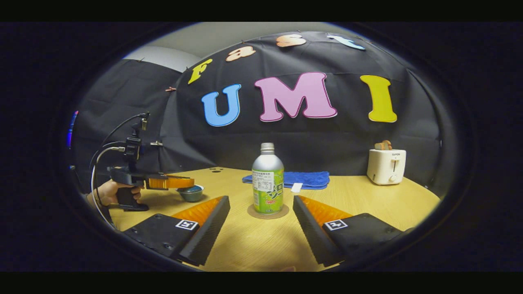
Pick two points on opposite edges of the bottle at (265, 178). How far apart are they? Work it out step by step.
Actual size ≈ 5.9 cm
Opposite edges: (252, 178), (283, 178)
Apparent size = 283 − 252 = 31 px
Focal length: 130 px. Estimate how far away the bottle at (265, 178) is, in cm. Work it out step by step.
Depth = focal length × actual size / apparent size = 130 × 5.9 / 31 = 24.7 cm
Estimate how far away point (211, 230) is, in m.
0.079
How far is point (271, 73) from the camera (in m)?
0.591
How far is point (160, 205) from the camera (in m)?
0.238
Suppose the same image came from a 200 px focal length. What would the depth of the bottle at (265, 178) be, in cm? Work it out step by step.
Depth = focal length × actual size / apparent size = 200 × 5.9 / 31 = 38.1 cm
